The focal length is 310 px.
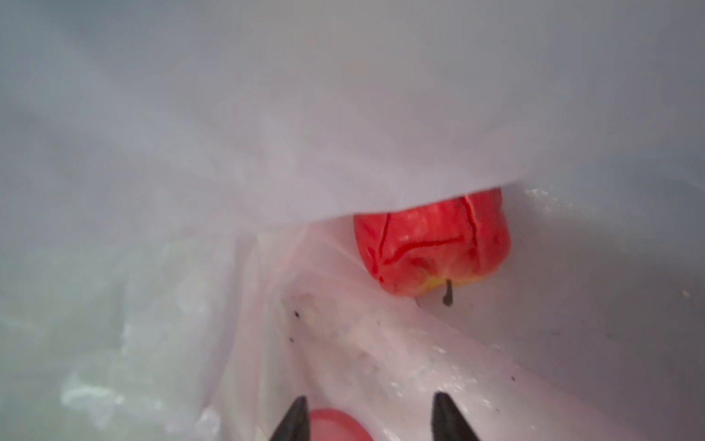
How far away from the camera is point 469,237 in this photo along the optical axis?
0.133 meters

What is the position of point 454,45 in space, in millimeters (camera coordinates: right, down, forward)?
(66, -104, 199)

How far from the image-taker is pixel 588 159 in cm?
15.5

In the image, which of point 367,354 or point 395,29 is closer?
point 367,354

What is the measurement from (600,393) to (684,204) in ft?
0.296

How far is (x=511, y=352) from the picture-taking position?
0.147 metres

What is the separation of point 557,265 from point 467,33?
0.142 metres

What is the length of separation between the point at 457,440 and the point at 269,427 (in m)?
0.146

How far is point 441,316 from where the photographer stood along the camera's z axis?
0.162 meters

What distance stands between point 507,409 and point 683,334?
0.080 meters

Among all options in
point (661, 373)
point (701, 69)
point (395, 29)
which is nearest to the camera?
point (661, 373)

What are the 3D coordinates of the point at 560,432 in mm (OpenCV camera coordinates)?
(94, 89, 132)

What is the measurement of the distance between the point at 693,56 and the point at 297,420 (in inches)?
9.21

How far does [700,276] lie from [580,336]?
0.055m

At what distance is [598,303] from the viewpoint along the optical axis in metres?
0.139

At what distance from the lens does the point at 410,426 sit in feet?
0.509

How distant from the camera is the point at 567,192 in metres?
0.155

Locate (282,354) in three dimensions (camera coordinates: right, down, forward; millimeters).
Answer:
(-42, 76, 189)

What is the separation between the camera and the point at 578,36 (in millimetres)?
173

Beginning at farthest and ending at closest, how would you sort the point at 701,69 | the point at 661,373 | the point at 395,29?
the point at 395,29 → the point at 701,69 → the point at 661,373

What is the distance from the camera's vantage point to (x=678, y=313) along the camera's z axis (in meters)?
0.128

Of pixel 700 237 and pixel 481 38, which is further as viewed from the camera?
pixel 481 38
